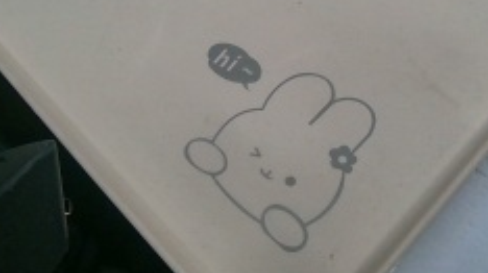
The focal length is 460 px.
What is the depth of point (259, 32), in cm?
23.1
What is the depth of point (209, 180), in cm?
19.6
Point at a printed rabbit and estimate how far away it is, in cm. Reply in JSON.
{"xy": [286, 157], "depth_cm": 19.5}
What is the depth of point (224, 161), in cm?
19.9
